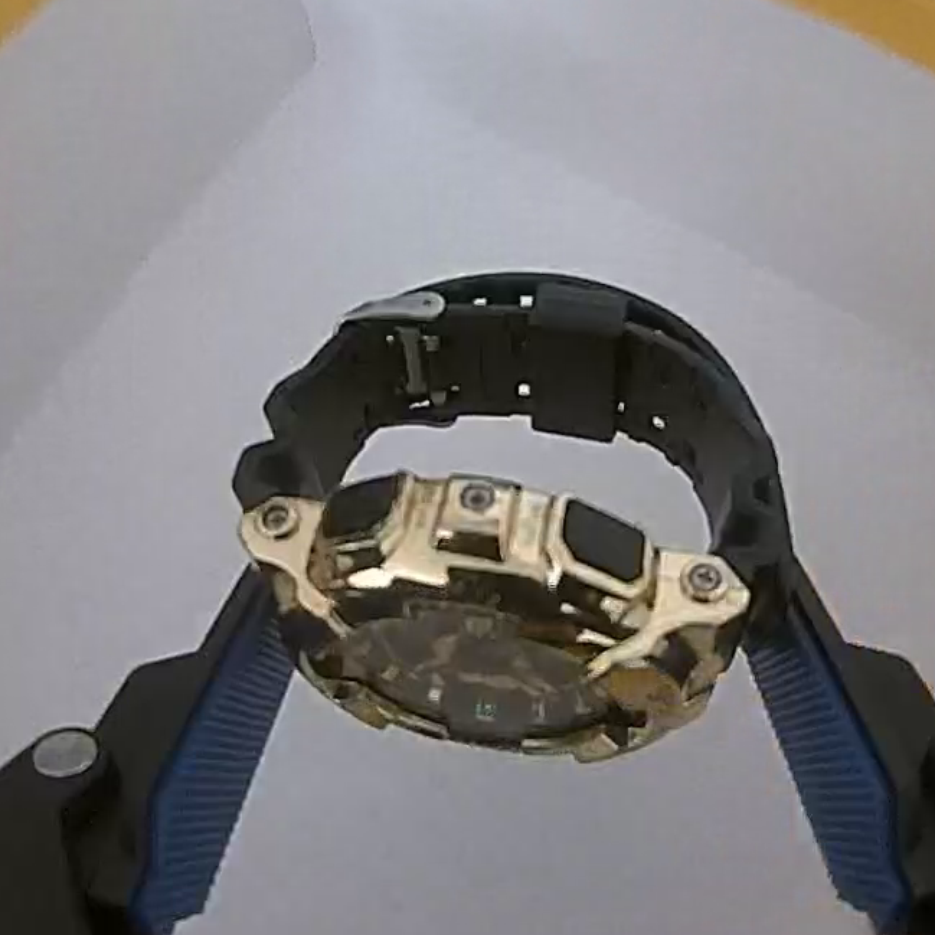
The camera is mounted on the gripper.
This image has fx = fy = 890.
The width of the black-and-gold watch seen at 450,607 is 6.8 cm.
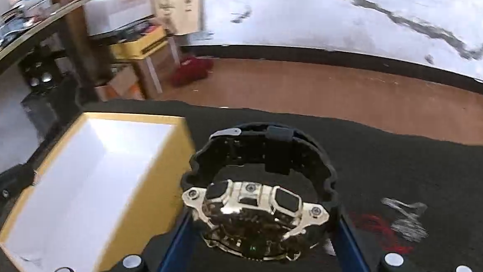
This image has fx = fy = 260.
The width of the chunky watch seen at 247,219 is 6.2 cm.
